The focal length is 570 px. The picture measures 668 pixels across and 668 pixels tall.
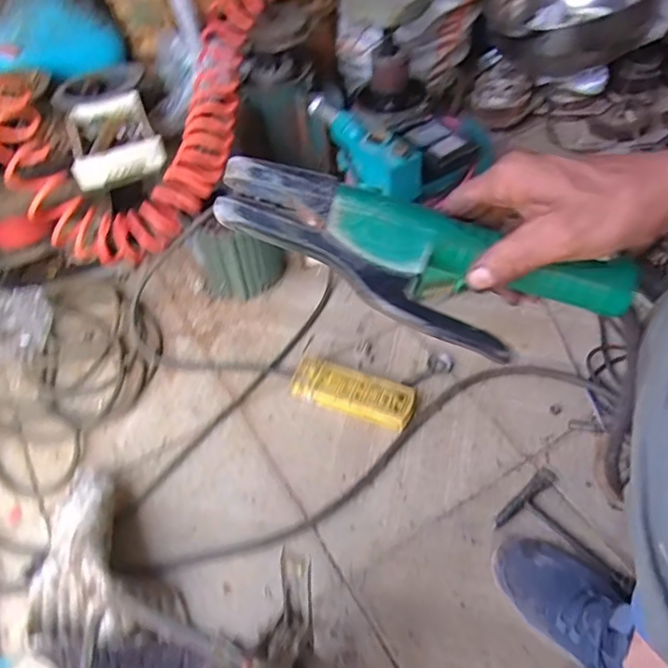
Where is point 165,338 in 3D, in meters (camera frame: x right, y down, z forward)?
(-0.283, 0.007, 0.958)

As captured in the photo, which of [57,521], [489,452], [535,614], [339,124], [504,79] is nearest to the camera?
[535,614]

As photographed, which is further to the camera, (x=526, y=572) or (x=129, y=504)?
(x=129, y=504)

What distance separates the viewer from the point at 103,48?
3.476 ft

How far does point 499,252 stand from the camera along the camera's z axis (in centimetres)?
32.9

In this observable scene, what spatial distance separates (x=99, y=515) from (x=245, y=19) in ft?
2.748

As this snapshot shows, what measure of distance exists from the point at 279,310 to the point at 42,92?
0.595 m

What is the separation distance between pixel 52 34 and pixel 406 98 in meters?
0.662

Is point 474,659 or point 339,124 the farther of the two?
point 339,124

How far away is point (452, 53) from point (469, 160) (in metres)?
0.466

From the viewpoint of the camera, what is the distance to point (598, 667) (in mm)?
561

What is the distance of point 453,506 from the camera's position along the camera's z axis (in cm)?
74.8

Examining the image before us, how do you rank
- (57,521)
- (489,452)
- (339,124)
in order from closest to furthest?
(57,521) < (489,452) < (339,124)

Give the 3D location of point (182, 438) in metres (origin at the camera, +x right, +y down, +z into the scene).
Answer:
(-0.220, 0.152, 0.829)

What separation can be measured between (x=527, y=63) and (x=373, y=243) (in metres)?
1.014

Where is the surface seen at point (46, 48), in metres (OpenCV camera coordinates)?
(-0.507, -0.503, 1.005)

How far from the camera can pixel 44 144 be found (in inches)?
34.79

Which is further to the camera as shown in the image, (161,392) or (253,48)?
(253,48)

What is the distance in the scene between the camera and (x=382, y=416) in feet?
2.655

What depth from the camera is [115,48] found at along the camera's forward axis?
1.075m

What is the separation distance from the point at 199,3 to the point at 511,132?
67.0cm

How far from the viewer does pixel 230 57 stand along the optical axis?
0.987 meters

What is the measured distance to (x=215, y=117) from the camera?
2.984ft
